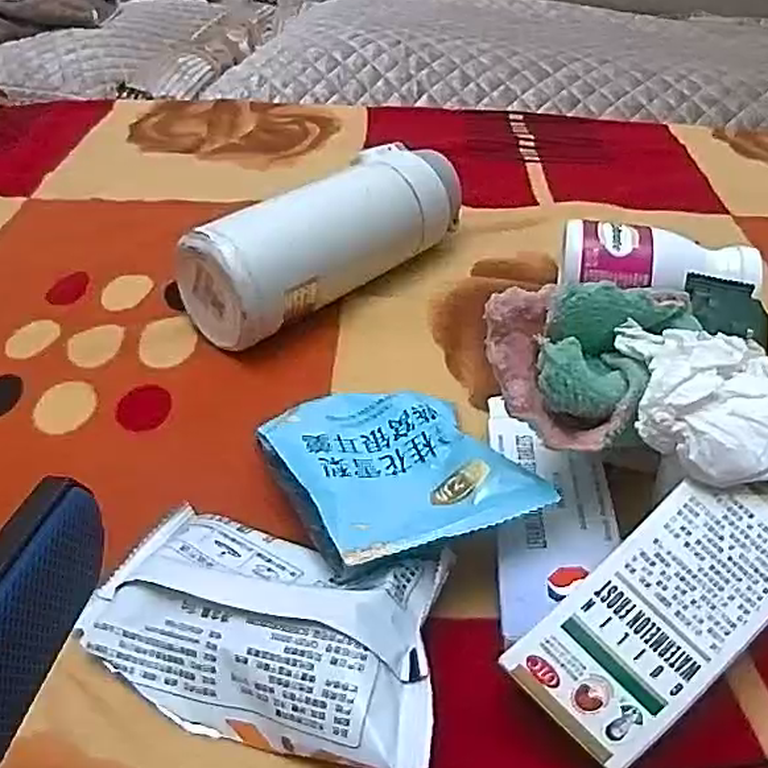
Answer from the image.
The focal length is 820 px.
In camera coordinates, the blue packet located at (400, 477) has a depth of 28.9 cm.
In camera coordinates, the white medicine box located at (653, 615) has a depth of 21.5 cm.
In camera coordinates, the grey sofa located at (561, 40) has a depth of 132.3 cm.
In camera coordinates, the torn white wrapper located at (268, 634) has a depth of 22.7 cm.
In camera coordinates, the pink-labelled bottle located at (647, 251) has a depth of 41.1 cm.
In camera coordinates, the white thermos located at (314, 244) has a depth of 40.0 cm.
